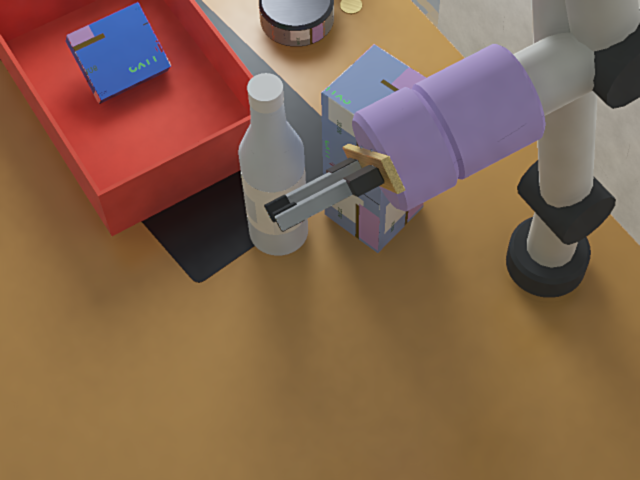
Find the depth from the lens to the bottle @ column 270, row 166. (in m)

1.02 m

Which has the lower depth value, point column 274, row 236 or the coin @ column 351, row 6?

point column 274, row 236

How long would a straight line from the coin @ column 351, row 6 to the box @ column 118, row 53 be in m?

0.28 m

